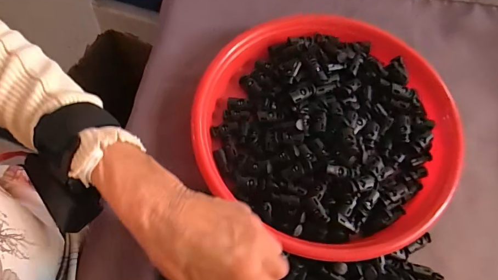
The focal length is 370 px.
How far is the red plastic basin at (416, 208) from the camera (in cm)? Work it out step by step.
Endpoints: (191, 137), (463, 137)
Physical span ≈ 27.1 cm
Span in the image = 463 - 191 = 272 px
Depth = focal length × physical span / span in the image = 370 × 27.1 / 272 = 36.9 cm
